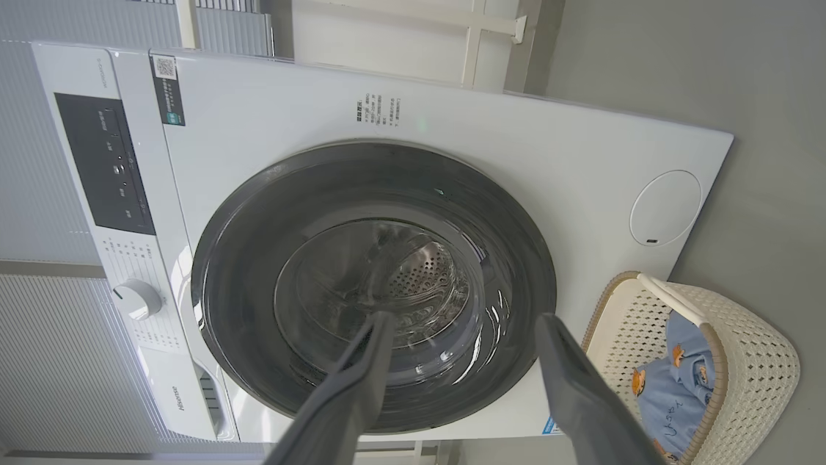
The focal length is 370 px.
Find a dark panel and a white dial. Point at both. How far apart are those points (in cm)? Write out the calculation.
Dark panel: pixel (106, 165), depth ≈ 38.5 cm
White dial: pixel (136, 300), depth ≈ 45.1 cm
Offset across the image ≈ 15.5 cm
Depth offset = 45.1 - 38.5 = 6.6 cm
Distance = sqrt(offset across the image^2 + depth offset^2) = sqrt(15.5^2 + 6.6^2) = 16.8 cm
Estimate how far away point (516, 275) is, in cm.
47.5
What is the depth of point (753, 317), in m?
0.420
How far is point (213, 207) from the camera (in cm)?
41.7
